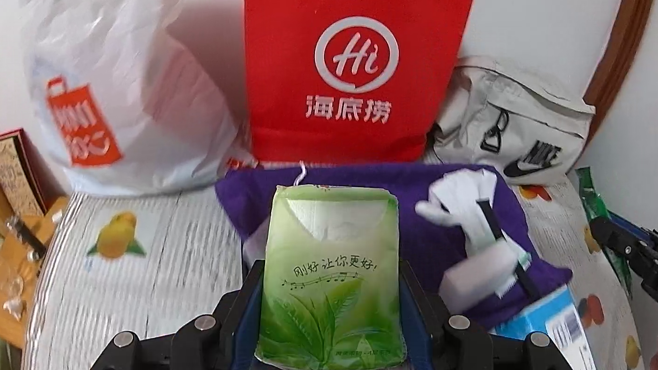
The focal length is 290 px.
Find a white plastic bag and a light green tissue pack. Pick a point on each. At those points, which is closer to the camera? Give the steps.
White plastic bag: pixel (131, 115), depth ≈ 19.1 cm
Light green tissue pack: pixel (329, 307), depth ≈ 9.7 cm
Depths: 9.7 < 19.1
Closer to the camera: light green tissue pack
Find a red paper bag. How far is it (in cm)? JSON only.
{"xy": [354, 31], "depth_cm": 24.3}
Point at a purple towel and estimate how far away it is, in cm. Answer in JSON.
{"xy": [430, 248], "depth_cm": 30.4}
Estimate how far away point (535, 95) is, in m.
0.32
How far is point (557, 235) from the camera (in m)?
0.35
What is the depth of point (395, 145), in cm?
35.4
